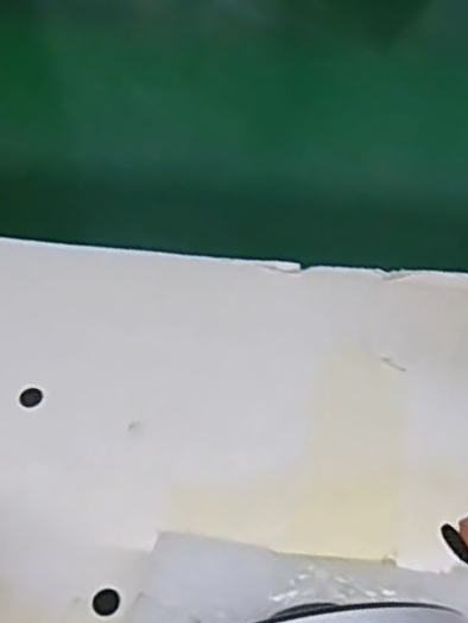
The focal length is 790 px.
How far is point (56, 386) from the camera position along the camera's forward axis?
0.391m

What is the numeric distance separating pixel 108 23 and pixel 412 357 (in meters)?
0.903

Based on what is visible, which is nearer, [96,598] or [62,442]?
[96,598]

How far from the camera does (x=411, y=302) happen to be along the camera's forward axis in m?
0.403

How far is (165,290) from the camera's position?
41.0cm

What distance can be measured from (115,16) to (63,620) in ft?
3.208

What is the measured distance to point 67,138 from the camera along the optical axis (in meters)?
1.208

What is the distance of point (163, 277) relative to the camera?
1.361 ft

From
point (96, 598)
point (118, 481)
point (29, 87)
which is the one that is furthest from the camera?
point (29, 87)

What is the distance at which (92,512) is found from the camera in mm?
349

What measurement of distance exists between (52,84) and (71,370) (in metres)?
0.859

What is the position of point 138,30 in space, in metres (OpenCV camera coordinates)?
(-0.138, -0.409, 1.146)

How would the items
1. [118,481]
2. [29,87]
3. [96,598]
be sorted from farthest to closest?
[29,87], [118,481], [96,598]

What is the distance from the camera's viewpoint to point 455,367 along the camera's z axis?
0.380 m

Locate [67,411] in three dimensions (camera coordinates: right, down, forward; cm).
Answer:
(-7.8, 4.6, 38.3)

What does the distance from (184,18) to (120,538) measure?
968 mm

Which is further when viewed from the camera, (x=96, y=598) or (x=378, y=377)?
(x=378, y=377)

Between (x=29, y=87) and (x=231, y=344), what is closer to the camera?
(x=231, y=344)

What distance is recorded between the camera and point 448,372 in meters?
0.379

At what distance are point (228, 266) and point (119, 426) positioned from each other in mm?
103

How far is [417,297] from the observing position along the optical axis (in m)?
0.404

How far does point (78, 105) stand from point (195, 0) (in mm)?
230

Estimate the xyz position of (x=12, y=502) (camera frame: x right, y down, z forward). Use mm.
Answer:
(-95, 82, 356)
